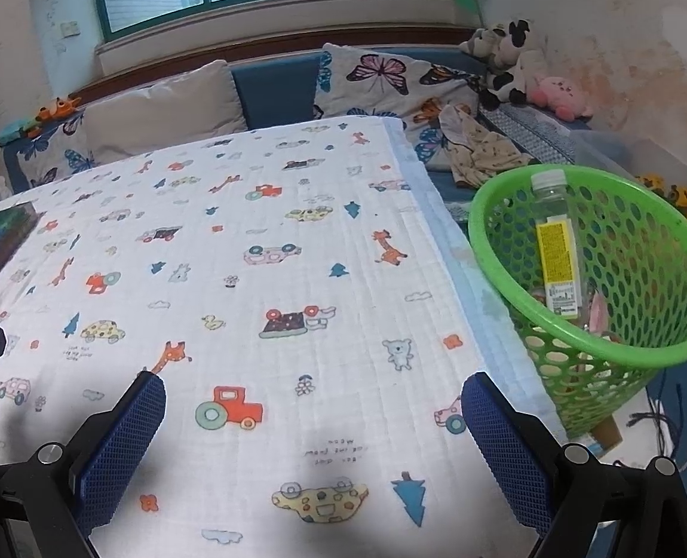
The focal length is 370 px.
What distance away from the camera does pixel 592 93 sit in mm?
875

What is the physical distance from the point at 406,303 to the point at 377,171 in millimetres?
230

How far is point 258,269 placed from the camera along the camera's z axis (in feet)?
1.052

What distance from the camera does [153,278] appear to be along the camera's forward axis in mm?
321

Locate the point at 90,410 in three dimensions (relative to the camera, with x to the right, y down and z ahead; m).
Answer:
(-0.183, 0.099, 0.211)

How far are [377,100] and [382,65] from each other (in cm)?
13.7

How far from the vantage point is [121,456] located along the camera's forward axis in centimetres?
7.3

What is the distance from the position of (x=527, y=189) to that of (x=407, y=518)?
0.342 m

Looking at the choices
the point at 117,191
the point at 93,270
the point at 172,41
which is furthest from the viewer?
the point at 172,41

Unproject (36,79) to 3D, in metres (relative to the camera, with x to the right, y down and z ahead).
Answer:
(-1.396, -0.928, 1.063)

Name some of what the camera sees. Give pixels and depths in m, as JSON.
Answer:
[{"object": "basket", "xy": [537, 318], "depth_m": 0.217}]

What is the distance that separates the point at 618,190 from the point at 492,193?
0.175 m

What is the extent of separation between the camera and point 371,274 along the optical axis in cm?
30.6

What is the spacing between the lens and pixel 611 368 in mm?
210

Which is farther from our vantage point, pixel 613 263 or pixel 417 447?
pixel 613 263

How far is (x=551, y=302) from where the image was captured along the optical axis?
337 millimetres

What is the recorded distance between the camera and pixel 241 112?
1.185m

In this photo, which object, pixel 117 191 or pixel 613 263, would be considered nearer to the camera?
pixel 613 263
